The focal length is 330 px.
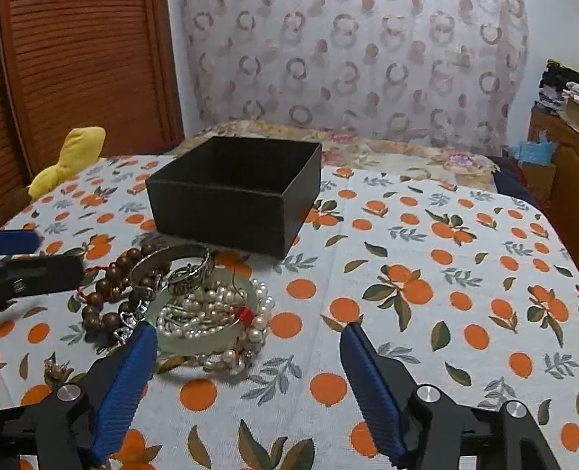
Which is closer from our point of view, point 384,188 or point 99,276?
point 99,276

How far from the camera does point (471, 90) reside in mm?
1691

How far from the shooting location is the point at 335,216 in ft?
1.04

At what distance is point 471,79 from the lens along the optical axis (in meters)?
1.65

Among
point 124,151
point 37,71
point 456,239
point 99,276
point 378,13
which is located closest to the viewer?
point 99,276

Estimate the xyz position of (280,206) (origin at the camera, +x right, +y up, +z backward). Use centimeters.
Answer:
(-0.6, 2.0, -23.4)

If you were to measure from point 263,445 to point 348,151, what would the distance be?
1.25 m

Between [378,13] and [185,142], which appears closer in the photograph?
[185,142]

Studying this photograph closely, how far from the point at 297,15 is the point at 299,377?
84.92 inches

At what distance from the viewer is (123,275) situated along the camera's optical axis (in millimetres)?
237

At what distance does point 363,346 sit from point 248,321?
0.286 feet

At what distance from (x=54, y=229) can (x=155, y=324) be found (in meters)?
0.23

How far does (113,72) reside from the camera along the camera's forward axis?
3.138ft

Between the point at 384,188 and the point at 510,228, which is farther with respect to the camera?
the point at 384,188

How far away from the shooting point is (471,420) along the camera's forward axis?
6.9 centimetres

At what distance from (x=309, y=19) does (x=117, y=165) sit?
6.047ft

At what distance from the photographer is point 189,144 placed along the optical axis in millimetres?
1254

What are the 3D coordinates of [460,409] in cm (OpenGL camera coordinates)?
(4.7, -4.5, -6.9)

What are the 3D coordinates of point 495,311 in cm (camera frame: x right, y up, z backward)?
(15.8, -5.5, -20.8)

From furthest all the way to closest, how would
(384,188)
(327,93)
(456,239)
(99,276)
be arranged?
(327,93), (384,188), (456,239), (99,276)

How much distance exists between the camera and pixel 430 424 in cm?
6.5

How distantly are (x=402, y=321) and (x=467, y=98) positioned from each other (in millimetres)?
2073

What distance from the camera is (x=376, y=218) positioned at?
0.31 m
